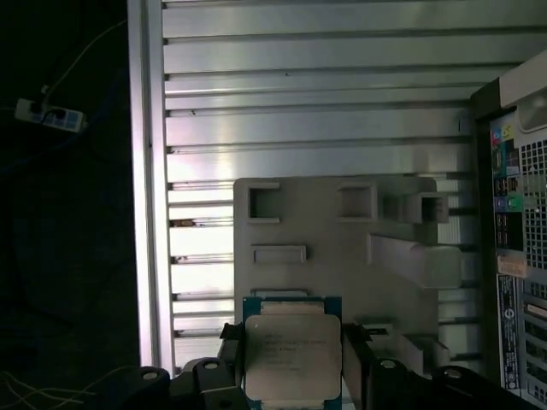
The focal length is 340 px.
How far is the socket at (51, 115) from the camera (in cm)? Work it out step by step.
Physical span ≈ 23.8 cm
Endpoints: (16, 108), (85, 123)
Span in the image = √((85 − 16)² + (123 − 108)²) = 71 px
Distance = focal length × physical span ÷ span in the image = 340 × 23.8 ÷ 71 = 114.0 cm
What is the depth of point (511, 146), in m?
0.320
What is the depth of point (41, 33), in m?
1.178
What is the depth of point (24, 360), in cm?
117.4
